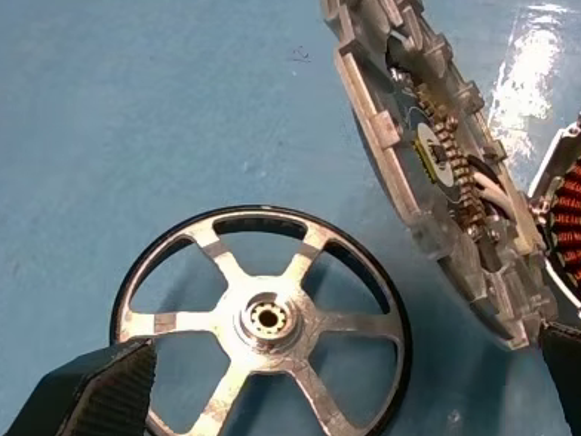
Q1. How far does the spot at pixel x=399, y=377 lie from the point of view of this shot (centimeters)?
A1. 16.5

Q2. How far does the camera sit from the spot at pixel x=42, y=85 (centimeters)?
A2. 27.4

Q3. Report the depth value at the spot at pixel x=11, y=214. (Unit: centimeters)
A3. 23.0

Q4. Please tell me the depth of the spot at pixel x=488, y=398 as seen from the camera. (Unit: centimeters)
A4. 16.8

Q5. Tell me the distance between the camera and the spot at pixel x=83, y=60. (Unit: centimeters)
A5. 28.1

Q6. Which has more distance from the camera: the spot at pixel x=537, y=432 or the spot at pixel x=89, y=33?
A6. spot at pixel x=89, y=33

